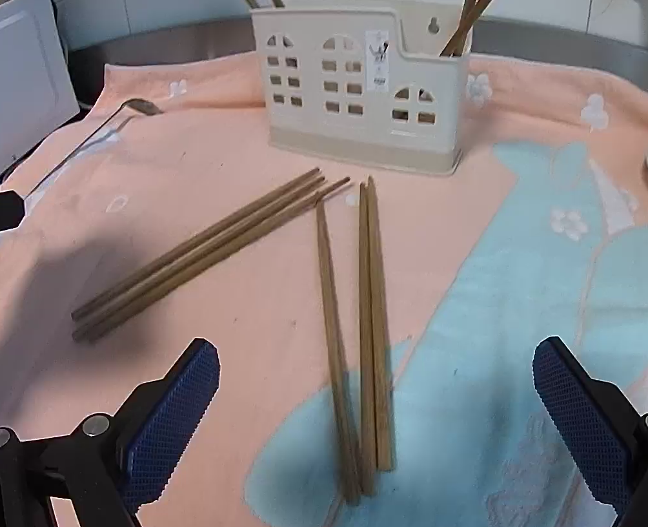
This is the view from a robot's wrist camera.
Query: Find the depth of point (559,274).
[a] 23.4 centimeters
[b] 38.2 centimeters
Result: a
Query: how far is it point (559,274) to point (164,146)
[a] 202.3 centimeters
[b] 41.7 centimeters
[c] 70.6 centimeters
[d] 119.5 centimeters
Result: b
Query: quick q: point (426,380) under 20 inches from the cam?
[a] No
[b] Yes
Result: b
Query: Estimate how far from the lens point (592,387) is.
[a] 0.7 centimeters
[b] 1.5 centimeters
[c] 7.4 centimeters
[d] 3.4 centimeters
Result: c
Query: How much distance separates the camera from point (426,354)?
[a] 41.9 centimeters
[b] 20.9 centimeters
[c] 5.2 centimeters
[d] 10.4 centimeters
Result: b
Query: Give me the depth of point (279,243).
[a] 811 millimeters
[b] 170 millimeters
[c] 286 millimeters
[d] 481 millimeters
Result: c
